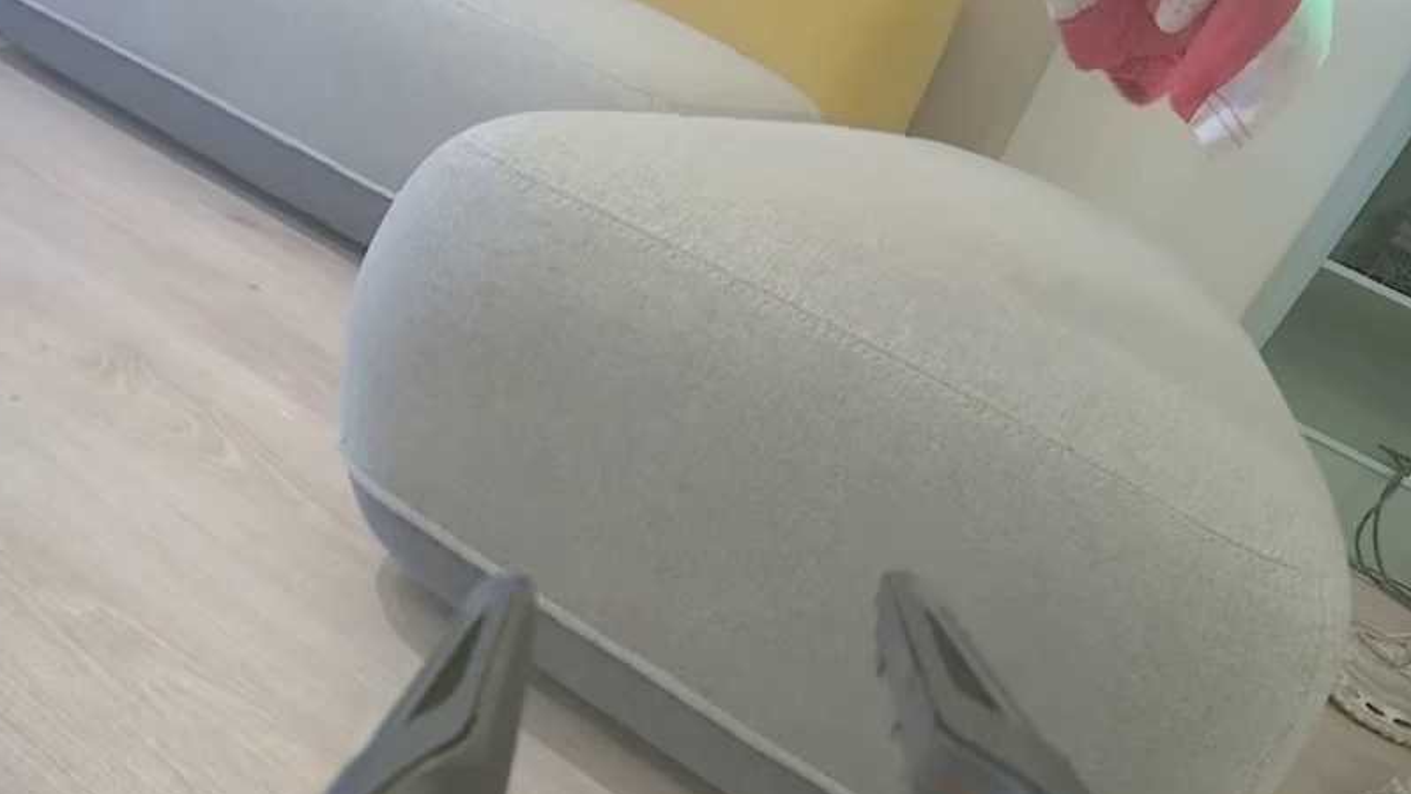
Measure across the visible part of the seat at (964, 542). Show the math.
Real span ≈ 57.0 cm
Opposite edges: (418, 171), (1290, 763)
Span in the image = sqrt((1290 - 418)^2 + (763 - 171)^2) = 1054 px
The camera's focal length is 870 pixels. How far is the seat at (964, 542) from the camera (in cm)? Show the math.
Depth = focal length * real span / span in the image = 870 * 57.0 / 1054 = 47.0 cm
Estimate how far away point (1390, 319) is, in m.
1.45
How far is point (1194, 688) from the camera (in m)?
0.40
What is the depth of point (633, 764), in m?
0.61
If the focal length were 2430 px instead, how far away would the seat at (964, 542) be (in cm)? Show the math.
Depth = focal length * real span / span in the image = 2430 * 57.0 / 1054 = 131.4 cm
